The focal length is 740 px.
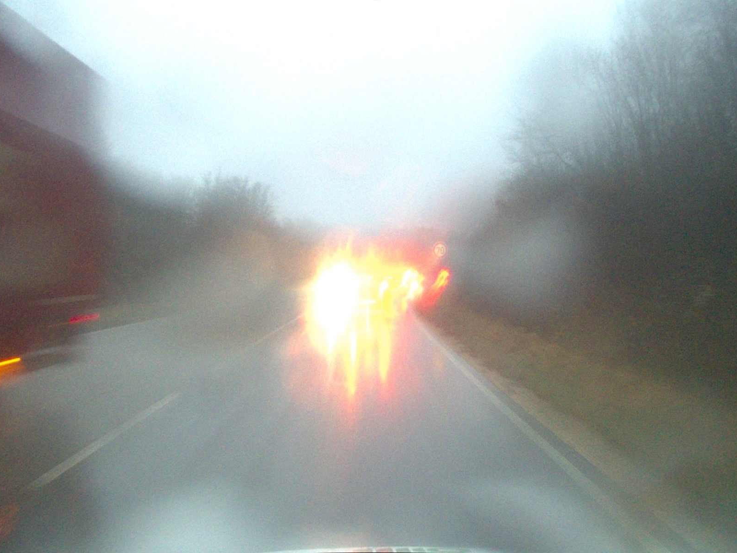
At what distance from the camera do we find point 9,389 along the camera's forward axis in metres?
6.86

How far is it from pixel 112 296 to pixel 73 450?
3.03m

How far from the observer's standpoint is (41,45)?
22.4 ft

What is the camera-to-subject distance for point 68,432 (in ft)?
22.6

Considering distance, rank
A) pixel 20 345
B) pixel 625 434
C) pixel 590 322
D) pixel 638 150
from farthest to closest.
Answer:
pixel 590 322
pixel 638 150
pixel 625 434
pixel 20 345

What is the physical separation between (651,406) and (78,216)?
6.53m

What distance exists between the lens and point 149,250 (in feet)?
128

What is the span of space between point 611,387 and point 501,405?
6.25 ft

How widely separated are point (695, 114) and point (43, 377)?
14.8 meters

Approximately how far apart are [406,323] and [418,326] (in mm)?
593

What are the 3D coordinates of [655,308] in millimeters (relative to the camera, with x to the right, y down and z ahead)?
(7292, 792, 18872)

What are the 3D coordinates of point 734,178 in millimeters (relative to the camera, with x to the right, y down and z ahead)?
(7068, -1799, 14303)

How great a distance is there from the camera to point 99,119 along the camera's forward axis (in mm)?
8552

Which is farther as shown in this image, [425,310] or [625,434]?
[425,310]

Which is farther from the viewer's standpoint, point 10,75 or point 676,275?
point 676,275

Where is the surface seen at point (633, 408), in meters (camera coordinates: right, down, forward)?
(3.02, 1.44, 8.46)

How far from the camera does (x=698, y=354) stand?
15.8 meters

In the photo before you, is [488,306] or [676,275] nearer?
[676,275]

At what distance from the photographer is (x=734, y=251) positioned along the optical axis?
15451 millimetres

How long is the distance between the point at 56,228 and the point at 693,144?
48.6 ft

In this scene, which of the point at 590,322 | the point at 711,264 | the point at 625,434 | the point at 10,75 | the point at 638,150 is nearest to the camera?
the point at 10,75

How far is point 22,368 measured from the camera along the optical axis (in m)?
6.85

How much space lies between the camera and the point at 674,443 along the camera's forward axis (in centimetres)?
673
